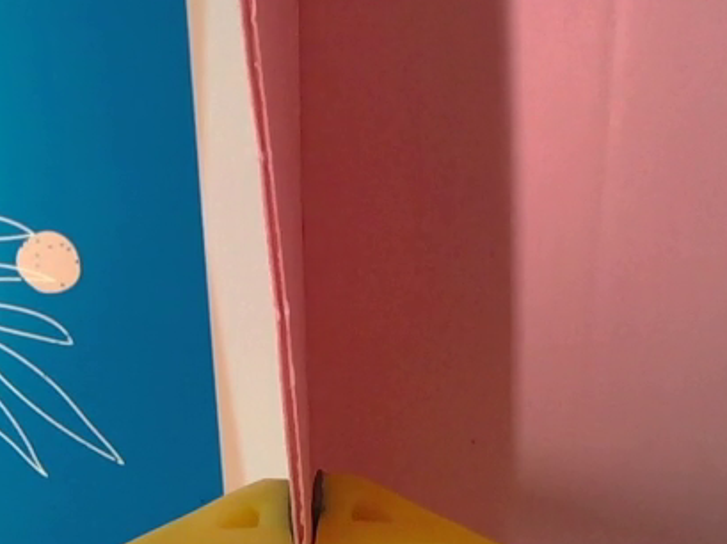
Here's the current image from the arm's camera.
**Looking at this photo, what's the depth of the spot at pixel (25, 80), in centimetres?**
35.6 cm.

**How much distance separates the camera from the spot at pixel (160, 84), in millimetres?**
369 mm.

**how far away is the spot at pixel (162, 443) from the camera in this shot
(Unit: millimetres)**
420 mm.

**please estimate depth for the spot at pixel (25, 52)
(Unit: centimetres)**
35.3 cm.

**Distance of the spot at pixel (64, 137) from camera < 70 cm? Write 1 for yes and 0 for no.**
1

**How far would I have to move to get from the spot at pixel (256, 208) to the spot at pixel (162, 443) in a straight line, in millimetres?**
156 mm.

